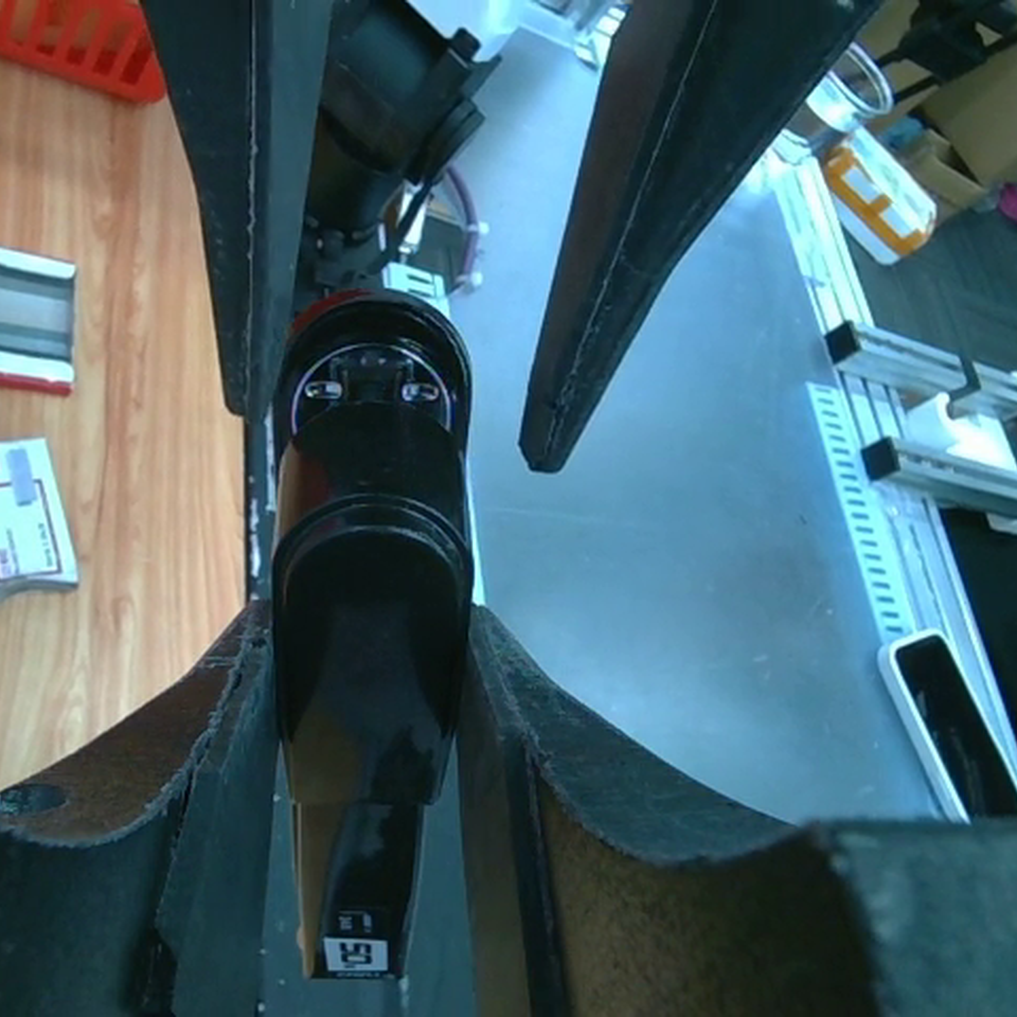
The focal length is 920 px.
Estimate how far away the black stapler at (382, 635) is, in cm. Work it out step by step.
Physical size ≈ 2.7 cm
Opposite edges: (272, 635), (467, 635)
Size in the image = 467 - 272 = 195 px
Depth = focal length * physical size / size in the image = 920 * 2.7 / 195 = 12.7 cm
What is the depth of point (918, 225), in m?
2.852
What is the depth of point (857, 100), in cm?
78.9
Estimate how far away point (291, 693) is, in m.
0.131
